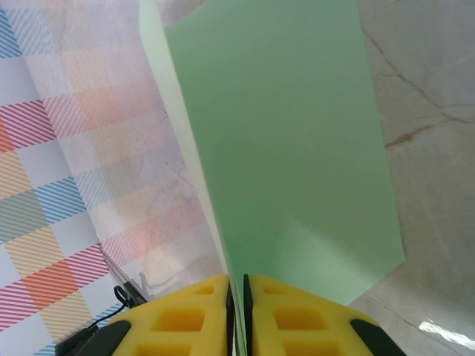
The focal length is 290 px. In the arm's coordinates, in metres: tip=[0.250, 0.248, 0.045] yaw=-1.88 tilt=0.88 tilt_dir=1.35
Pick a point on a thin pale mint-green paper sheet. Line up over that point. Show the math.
Thin pale mint-green paper sheet: pixel (274, 78)
Going straight down, the gripper lands at: (309, 239)
Gap right in the image ≈ -0.010 m
Gap up in the image ≈ 0.061 m
Image right, in the arm's axes = (cos(yaw), sin(yaw)) = (cos(-1.88), sin(-1.88)) = (-0.304, -0.953)
Image up, in the arm's axes = (-sin(yaw), cos(yaw)) = (0.953, -0.304)
Move = gap right × image right + gap up × image up = -0.010 × (-0.304, -0.953) + 0.061 × (0.953, -0.304) = (0.061, -0.009) m
New position = tip + move = (0.250, 0.248) + (0.061, -0.009) = (0.311, 0.239) m
Distance to move = √(0.061² + (-0.009)²) = 0.062 m
Lined up already (within 0.02 m)? 0.062 ≥ 0.02, so no
